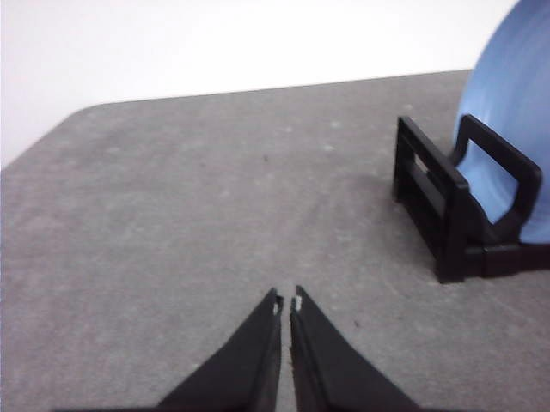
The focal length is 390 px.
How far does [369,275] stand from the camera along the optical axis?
0.289 m

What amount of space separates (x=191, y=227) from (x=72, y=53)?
502 millimetres

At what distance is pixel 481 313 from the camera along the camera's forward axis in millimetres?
251

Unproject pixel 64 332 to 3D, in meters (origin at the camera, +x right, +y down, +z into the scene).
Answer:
(-0.153, 0.088, 0.271)

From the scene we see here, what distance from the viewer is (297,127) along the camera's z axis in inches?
21.18

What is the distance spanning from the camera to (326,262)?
0.305 m

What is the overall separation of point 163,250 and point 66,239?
0.103m

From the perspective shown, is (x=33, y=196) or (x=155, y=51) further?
(x=155, y=51)

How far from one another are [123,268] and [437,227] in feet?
0.815

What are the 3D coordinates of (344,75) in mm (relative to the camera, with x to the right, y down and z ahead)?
(103, -228, 690)

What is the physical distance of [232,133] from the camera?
542mm

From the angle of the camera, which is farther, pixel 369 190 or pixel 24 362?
pixel 369 190

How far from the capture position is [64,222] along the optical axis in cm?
38.9

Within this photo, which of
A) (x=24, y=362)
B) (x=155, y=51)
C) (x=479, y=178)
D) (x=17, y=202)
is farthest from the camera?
(x=155, y=51)

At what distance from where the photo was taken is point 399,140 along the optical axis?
1.122 feet

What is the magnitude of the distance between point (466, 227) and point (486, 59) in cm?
18.3

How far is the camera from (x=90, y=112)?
0.683m

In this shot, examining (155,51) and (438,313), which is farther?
(155,51)

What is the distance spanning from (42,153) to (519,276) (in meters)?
0.585

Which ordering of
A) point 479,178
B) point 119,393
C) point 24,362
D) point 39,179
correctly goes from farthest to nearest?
point 39,179 → point 479,178 → point 24,362 → point 119,393

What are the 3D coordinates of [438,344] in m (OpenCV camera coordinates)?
(0.091, 0.084, 0.235)

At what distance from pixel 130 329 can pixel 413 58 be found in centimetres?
62.0

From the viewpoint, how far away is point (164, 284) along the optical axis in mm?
301
